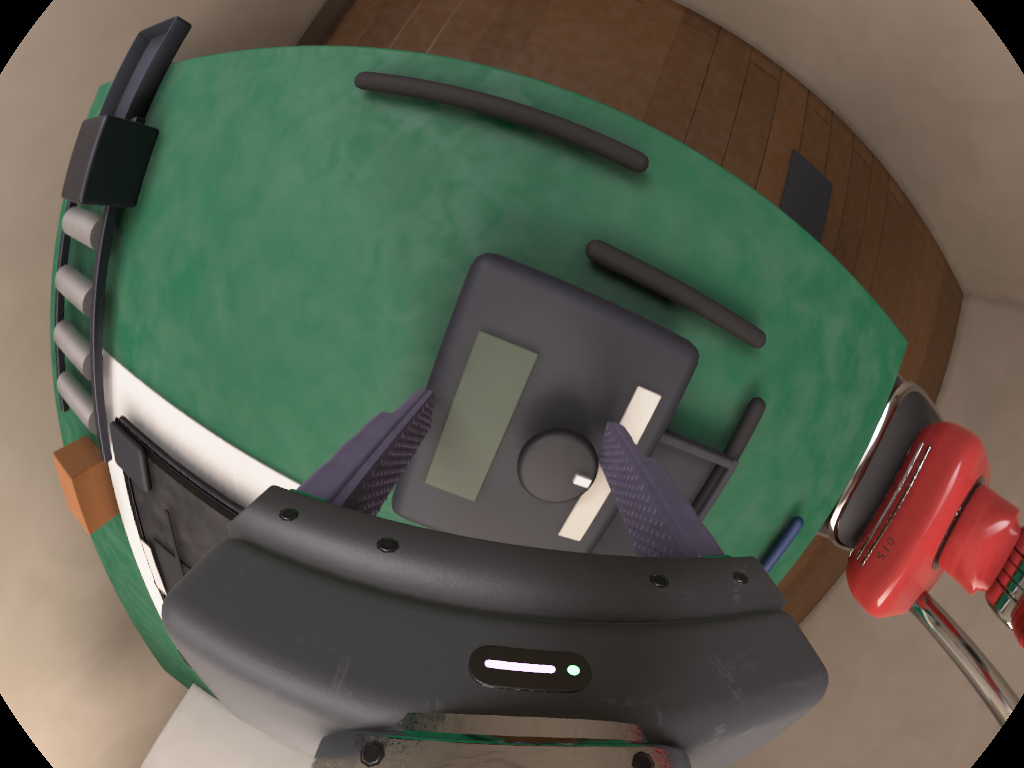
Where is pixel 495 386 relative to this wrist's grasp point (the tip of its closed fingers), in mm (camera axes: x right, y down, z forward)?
(-13, -23, 6)

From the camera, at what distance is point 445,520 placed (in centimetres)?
24.3

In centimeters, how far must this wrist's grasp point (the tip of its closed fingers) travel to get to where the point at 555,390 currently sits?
3.2

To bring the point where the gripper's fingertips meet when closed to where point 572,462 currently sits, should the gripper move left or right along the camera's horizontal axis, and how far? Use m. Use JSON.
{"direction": "right", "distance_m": 0.031}

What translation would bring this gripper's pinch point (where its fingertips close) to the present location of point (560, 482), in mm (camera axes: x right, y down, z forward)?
(25, 33, -4)

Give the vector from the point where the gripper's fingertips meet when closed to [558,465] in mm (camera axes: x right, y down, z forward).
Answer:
(23, 22, -7)

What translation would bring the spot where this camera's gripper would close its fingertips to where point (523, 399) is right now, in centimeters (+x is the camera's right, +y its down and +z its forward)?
(0.3, -1.5, 1.1)

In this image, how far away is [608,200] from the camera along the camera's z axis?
23.0 centimetres

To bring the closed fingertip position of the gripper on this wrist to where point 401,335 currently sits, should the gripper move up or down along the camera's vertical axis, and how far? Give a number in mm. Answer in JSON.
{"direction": "up", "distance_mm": 60}

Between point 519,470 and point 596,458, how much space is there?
0.147ft

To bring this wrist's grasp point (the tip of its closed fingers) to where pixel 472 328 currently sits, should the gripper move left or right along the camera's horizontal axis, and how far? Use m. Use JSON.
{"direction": "left", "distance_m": 0.027}

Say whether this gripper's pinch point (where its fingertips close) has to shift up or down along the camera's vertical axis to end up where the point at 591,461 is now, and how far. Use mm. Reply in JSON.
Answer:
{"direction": "down", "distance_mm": 20}

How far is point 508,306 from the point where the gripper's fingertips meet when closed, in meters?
0.07

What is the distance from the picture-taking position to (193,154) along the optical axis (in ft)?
0.69

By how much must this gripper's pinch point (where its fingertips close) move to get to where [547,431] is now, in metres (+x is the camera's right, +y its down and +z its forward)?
(0.016, 0.002, -0.007)

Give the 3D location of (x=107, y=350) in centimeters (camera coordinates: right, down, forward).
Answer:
(-56.0, -4.6, 26.8)

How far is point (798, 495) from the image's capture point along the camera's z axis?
0.958ft

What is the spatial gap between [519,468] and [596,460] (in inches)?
1.75

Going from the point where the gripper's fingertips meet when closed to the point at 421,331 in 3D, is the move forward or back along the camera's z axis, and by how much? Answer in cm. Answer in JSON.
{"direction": "forward", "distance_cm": 5.2}

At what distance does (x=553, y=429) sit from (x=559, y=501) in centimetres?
4.5
